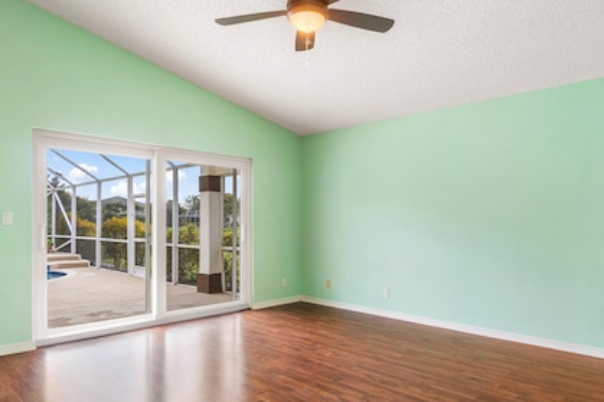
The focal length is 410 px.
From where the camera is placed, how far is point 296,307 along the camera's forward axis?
19.6 ft

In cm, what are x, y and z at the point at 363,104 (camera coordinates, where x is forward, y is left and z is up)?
(514, -79, 119)

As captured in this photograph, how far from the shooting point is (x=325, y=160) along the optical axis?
6.26m

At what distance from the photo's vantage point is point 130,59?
499 centimetres

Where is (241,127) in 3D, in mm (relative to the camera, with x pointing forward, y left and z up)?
(5910, 828, 1013)

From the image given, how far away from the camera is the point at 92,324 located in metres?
4.70

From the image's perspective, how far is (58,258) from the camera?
16.6 feet

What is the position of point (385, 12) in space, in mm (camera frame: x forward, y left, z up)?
(3422, -697, 1537)

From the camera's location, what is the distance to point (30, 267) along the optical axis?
13.8ft

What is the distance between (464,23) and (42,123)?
4094 mm

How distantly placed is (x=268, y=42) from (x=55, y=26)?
222cm

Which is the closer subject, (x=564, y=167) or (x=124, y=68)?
(x=564, y=167)

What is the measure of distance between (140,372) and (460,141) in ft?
13.2

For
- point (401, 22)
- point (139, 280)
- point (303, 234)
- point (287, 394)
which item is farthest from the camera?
point (303, 234)

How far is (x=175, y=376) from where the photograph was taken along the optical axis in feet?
10.9

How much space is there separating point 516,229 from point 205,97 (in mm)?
4133

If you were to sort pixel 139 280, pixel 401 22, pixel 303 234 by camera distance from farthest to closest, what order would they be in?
pixel 303 234 → pixel 139 280 → pixel 401 22

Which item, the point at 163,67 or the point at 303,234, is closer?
the point at 163,67

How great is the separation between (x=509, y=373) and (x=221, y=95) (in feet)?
15.4

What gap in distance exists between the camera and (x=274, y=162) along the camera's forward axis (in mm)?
6275

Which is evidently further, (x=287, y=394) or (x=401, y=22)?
(x=401, y=22)

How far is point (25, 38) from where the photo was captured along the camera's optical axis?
14.2 feet

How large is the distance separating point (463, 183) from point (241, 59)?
9.28ft
